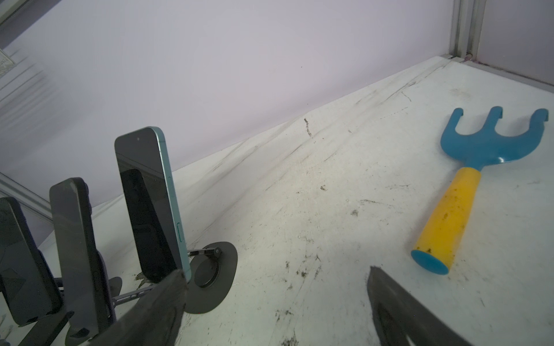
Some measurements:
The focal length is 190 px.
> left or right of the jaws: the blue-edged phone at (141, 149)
left
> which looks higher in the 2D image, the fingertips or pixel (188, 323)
the fingertips
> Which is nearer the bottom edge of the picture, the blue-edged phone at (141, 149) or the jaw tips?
the jaw tips
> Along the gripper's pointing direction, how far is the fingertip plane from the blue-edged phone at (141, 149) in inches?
4.3
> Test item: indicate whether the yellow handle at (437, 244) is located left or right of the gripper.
right
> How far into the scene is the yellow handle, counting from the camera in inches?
6.0
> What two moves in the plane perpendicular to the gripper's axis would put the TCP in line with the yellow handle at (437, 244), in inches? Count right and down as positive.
5.0, 1.2
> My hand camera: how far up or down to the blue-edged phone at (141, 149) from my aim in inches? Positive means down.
-0.8
